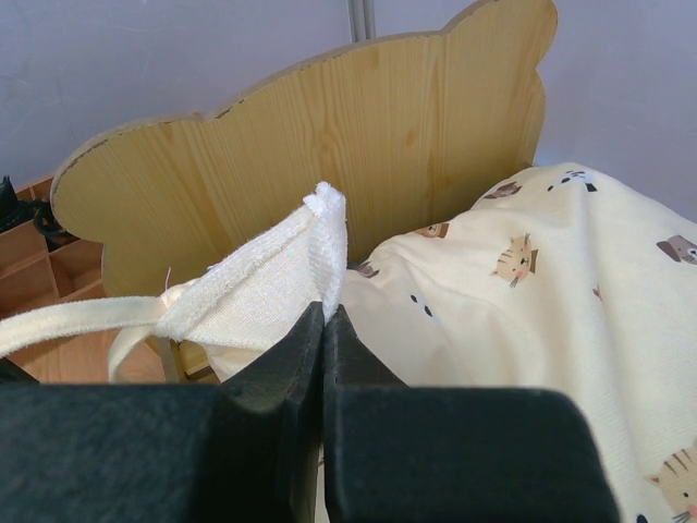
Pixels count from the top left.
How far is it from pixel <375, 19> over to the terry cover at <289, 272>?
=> 66.8 centimeters
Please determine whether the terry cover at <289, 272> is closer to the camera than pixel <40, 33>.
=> yes
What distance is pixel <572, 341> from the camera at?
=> 18.8 centimeters
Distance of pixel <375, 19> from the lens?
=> 69.2 centimeters
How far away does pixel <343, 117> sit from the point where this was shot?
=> 28.3 centimeters
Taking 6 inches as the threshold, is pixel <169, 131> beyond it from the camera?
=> yes
